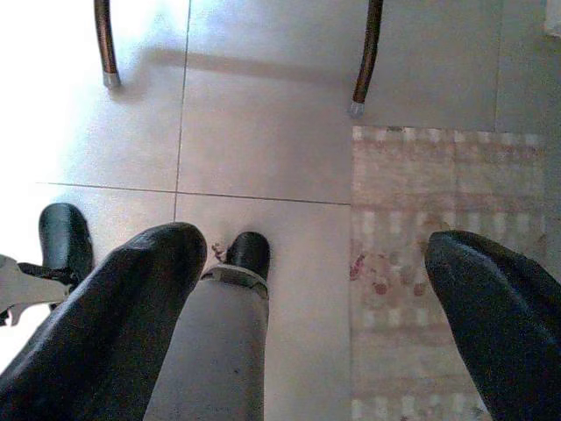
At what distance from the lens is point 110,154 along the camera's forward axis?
1.928ft

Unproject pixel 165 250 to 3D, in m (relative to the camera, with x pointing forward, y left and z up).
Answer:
(0.079, 0.026, -0.010)

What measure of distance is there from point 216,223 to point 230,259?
67 millimetres

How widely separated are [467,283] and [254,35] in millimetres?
625

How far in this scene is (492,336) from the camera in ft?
0.239

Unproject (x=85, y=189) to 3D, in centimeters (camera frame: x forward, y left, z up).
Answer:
(58.3, 32.3, 2.9)

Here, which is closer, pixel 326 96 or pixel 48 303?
pixel 48 303

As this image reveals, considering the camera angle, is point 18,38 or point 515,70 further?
point 515,70

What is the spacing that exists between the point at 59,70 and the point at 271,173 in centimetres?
38.7

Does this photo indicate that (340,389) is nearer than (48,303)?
No

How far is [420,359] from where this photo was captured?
0.656 metres

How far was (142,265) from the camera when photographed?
70 millimetres

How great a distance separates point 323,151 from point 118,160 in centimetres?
35.3

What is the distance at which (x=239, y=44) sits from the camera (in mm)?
610

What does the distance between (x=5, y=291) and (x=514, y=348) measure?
523mm

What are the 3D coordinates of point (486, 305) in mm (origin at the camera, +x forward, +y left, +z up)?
(75, -44, -21)

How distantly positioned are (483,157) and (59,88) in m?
0.767

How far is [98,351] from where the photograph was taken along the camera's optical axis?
56mm

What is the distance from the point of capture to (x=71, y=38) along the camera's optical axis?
0.577m

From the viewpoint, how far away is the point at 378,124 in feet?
2.112

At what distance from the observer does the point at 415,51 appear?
0.650 metres
